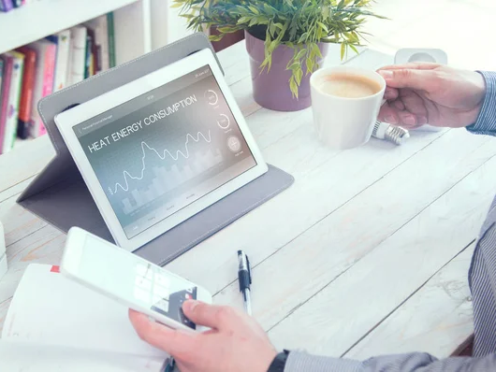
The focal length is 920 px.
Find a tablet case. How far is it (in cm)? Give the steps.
Location: (75, 195)
Edges: (52, 143), (262, 203)
Size in pixels = sqrt((262 - 52)**2 + (203 - 143)**2) = 218 px
Real size ~ 27.1 cm
Distance = focal length * real size / size in pixels = 920 * 27.1 / 218 = 114.4 cm
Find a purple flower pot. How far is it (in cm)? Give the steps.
Location: (277, 77)
Edges: (245, 31), (299, 109)
Size in pixels = sqrt((299 - 245)**2 + (109 - 31)**2) = 95 px
Real size ~ 13.8 cm
Distance = focal length * real size / size in pixels = 920 * 13.8 / 95 = 133.6 cm
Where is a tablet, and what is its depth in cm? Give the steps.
Location: (162, 149)
Edges: (89, 190), (237, 106)
Size in pixels = sqrt((237 - 89)**2 + (190 - 106)**2) = 170 px
Real size ~ 21.0 cm
Distance = focal length * real size / size in pixels = 920 * 21.0 / 170 = 113.6 cm
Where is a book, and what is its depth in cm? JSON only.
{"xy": [4, 104], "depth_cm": 176.9}
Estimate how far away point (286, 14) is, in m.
1.20
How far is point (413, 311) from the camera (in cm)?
104.6
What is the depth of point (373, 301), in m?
1.05
